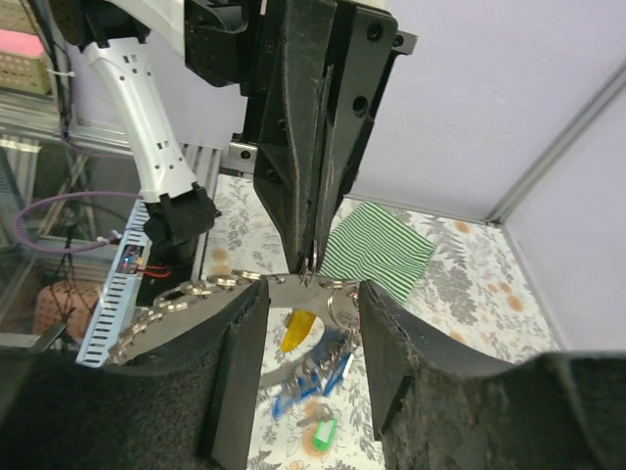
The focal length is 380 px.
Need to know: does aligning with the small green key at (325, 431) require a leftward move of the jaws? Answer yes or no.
No.
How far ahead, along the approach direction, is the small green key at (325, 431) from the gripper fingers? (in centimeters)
5.1 centimeters.
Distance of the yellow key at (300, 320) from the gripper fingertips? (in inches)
1.9 inches.
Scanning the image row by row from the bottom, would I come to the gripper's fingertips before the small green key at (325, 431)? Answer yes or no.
No.
